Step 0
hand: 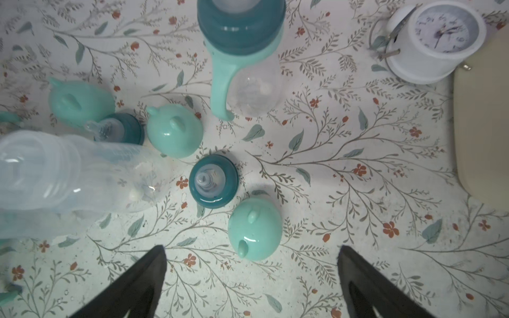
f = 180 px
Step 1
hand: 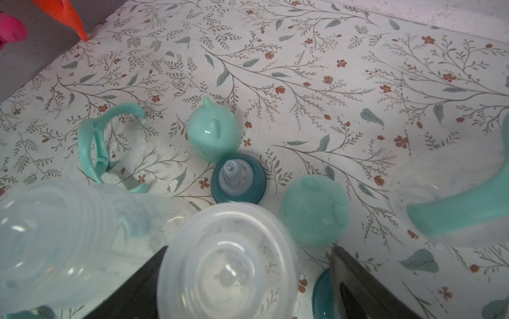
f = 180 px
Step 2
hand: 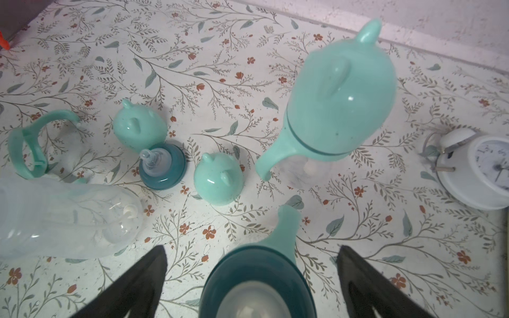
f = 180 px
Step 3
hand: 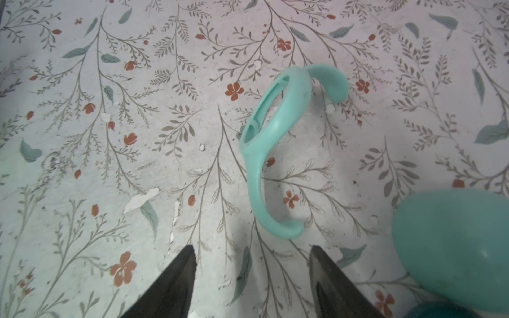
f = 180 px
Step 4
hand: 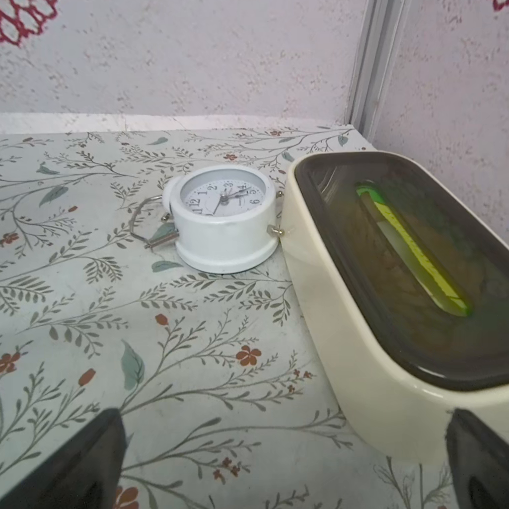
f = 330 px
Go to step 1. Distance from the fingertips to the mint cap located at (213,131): 14 centimetres.
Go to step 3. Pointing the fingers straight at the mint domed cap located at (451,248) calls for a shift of 11 centimetres to the right and 0 centimetres up.
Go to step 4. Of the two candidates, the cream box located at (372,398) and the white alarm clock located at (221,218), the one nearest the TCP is the cream box.
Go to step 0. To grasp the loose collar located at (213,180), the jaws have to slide left.
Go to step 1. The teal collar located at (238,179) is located 11 centimetres from the end effector's fingertips.
